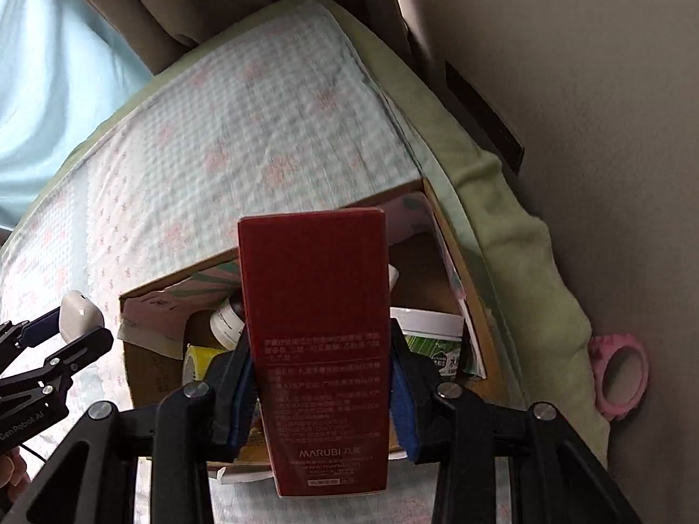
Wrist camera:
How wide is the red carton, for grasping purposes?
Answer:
41 mm.
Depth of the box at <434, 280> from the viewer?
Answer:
281 mm.
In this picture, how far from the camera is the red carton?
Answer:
94 mm.
